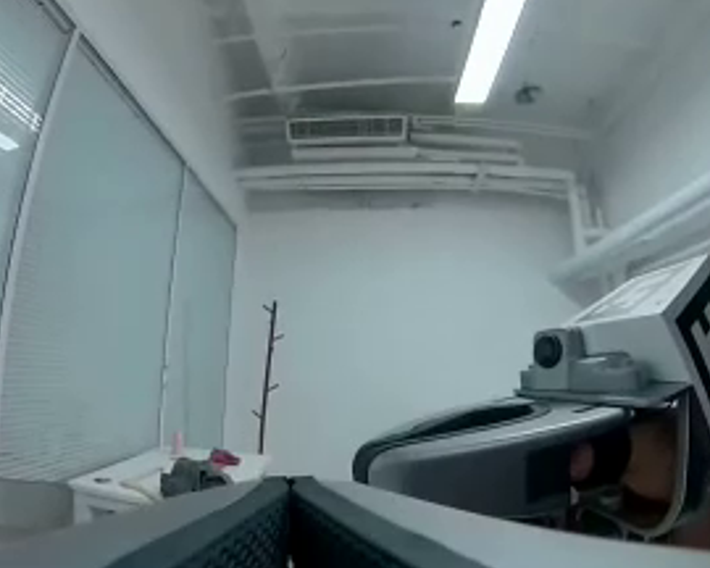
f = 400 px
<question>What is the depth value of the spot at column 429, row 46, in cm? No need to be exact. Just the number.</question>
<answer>269</answer>
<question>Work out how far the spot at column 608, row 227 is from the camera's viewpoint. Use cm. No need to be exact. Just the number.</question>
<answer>313</answer>
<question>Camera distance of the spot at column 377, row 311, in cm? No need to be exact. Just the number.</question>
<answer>331</answer>
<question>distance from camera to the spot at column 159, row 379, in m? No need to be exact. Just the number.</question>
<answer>1.89</answer>
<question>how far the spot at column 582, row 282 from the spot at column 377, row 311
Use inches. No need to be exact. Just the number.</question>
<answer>74</answer>
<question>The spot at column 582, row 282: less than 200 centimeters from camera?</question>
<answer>Nope</answer>
